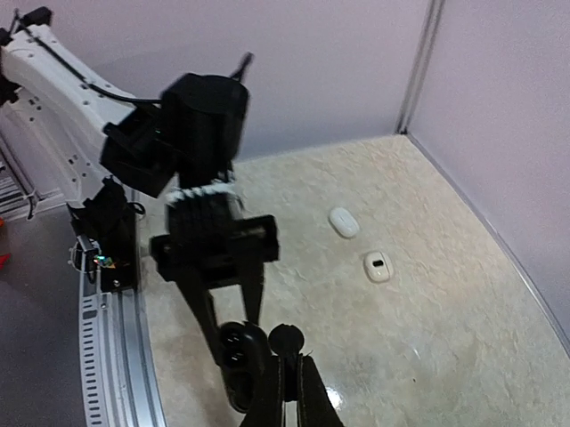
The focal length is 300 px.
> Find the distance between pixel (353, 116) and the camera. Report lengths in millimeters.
763 mm.
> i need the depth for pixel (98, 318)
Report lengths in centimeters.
41.9 cm.
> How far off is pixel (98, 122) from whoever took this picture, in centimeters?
24.6 cm.
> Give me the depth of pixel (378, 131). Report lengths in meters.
0.835 m.
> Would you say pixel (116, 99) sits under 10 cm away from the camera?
No.
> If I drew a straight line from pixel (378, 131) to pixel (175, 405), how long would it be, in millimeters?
820 mm.
